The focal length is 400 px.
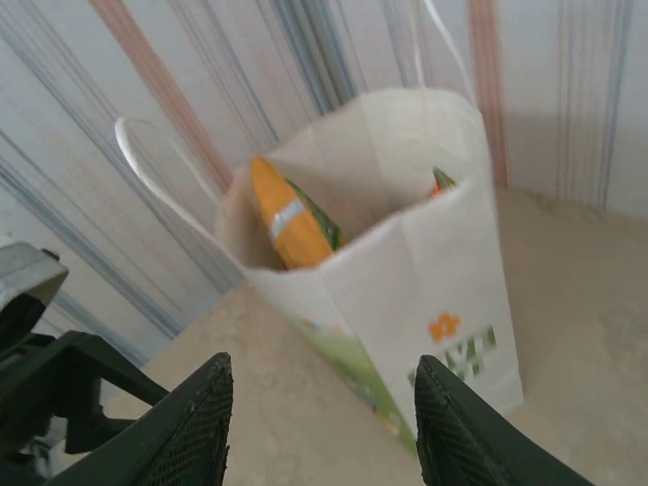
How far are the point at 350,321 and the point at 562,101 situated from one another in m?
0.382

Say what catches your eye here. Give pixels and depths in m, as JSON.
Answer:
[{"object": "bag", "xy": [425, 263], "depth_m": 0.248}, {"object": "yellow-orange snack", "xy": [287, 216], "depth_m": 0.293}]

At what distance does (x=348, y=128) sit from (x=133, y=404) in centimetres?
48.6

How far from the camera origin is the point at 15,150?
1.586 feet

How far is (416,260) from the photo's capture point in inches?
9.63

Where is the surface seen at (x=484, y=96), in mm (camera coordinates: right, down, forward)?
(212, -187, 516)

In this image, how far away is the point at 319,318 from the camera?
252 mm

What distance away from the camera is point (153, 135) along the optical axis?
0.573 meters

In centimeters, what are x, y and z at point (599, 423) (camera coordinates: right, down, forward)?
(24.0, 15.8, 34.2)

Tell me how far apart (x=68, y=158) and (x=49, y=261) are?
0.433m

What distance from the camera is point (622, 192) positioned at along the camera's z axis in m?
0.463

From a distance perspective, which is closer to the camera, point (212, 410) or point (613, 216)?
point (212, 410)

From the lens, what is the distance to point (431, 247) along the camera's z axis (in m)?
0.244

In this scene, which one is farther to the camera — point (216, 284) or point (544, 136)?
point (216, 284)

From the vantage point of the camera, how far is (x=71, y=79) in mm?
493

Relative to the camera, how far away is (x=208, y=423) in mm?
81

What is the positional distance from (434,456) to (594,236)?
495 mm
